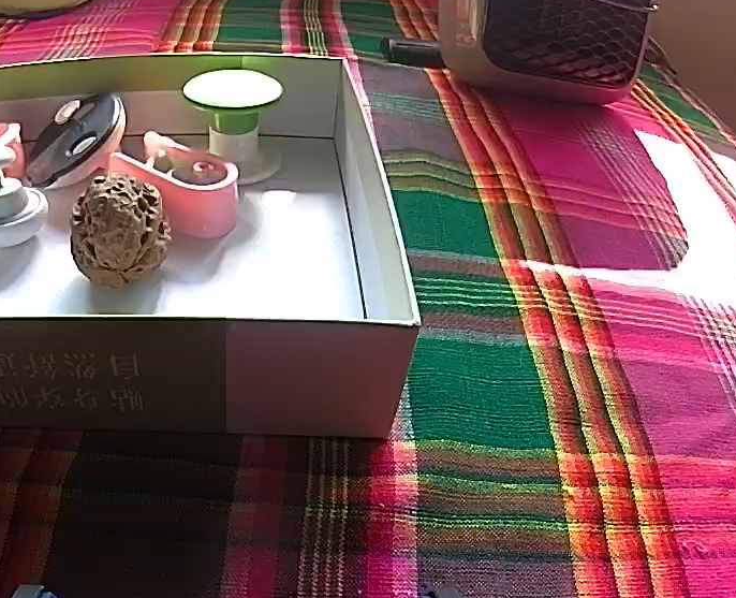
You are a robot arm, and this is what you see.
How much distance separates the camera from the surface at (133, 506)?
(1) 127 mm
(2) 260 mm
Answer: 1
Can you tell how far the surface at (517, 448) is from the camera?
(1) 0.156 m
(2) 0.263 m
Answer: 1
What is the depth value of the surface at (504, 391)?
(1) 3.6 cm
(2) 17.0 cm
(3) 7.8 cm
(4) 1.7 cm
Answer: 2
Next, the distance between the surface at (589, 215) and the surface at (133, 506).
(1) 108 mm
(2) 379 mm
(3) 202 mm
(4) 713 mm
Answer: 3
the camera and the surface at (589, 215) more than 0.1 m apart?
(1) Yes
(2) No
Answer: 1
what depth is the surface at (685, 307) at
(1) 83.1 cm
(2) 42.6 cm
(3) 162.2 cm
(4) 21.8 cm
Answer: 4
